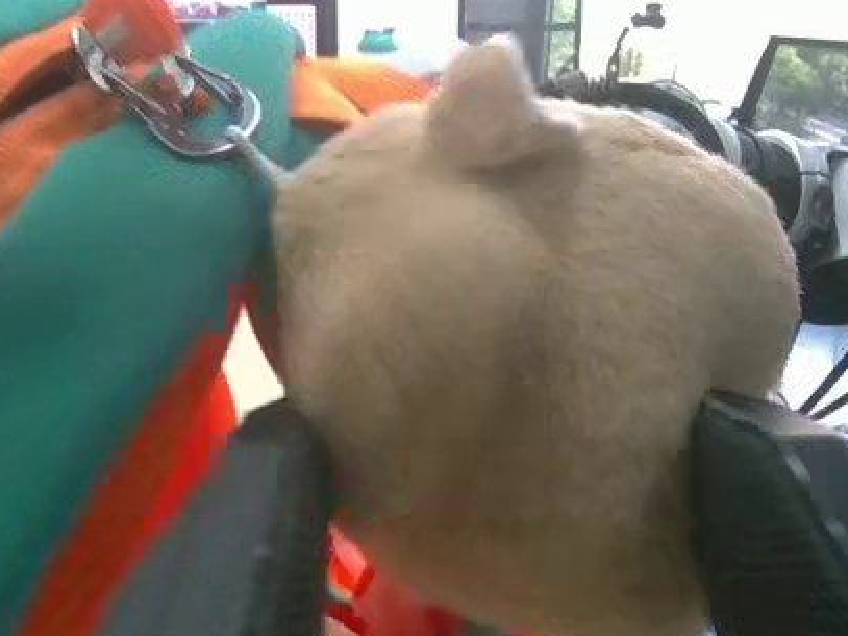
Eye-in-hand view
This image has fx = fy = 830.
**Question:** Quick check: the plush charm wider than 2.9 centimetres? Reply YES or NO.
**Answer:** YES

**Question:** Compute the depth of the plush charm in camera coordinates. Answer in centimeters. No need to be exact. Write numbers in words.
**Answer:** Nine centimetres

